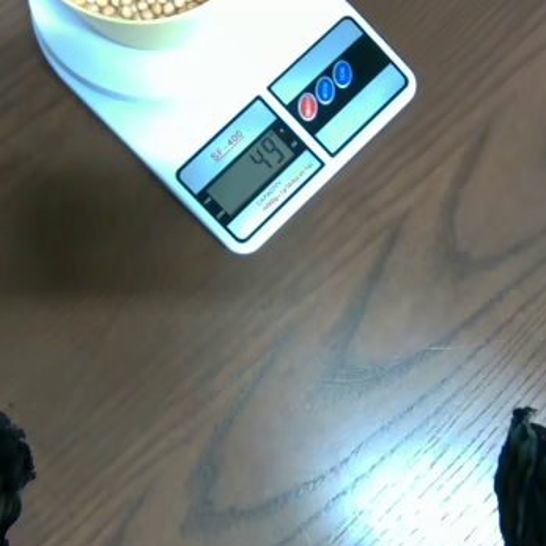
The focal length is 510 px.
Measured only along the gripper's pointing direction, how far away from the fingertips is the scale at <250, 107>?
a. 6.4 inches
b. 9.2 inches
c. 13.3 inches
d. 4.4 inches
b.
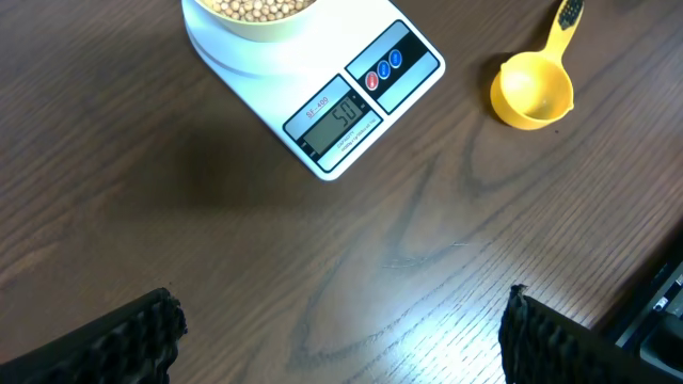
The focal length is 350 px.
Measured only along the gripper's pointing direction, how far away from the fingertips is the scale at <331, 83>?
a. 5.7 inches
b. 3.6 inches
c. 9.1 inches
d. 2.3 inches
c.
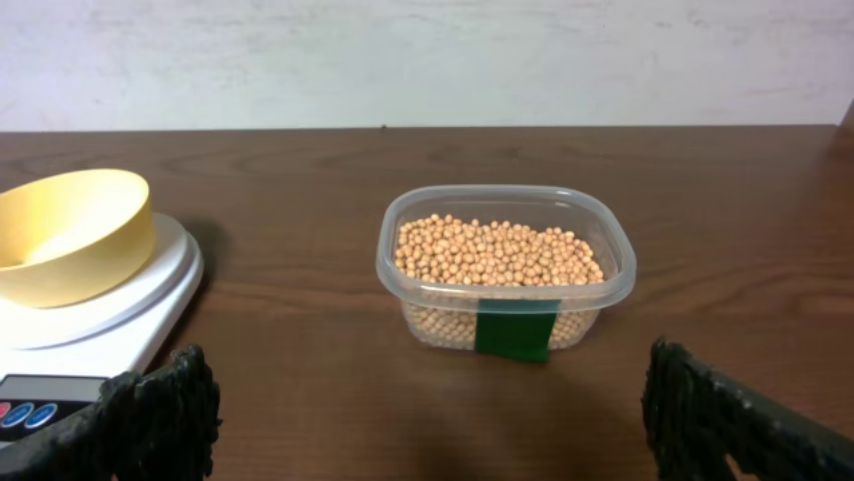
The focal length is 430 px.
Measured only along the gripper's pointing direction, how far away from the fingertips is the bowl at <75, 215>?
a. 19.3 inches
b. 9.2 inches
b.
